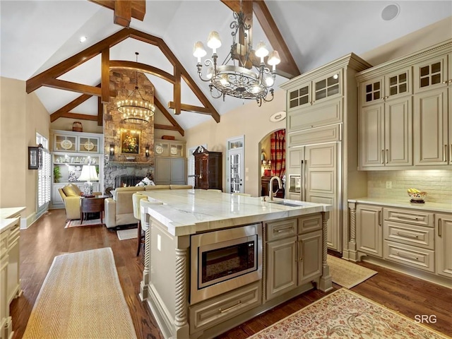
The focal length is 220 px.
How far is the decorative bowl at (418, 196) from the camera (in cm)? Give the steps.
Endpoints: (408, 194), (426, 194)
Real size ≈ 24.4 cm
Apparent size = 426 − 408 = 18 px
Depth = focal length × real size / apparent size = 220 × 24.4 / 18 = 298.2 cm
